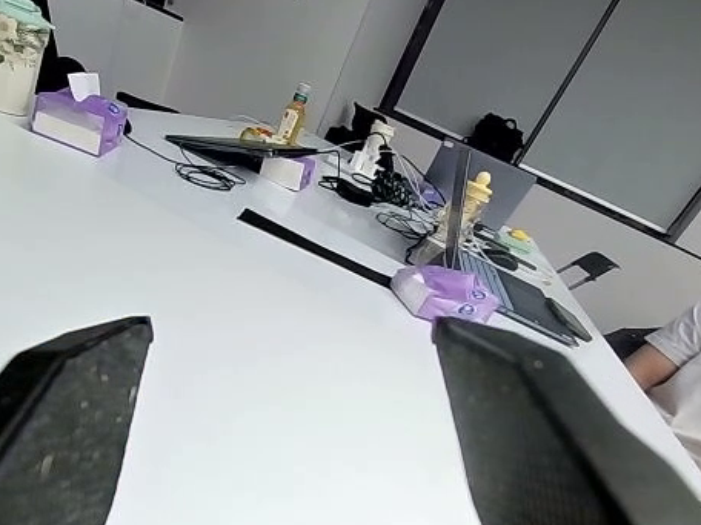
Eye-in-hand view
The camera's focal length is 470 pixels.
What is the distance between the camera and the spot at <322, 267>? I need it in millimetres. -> About 632 millimetres.
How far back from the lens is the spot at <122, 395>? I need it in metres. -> About 0.081 metres.
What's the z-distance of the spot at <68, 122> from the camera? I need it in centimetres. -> About 62.3 centimetres.
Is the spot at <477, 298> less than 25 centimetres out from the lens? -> No.
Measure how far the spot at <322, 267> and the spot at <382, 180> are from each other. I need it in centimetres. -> About 58.1 centimetres.
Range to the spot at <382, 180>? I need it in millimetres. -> About 1163 millimetres.
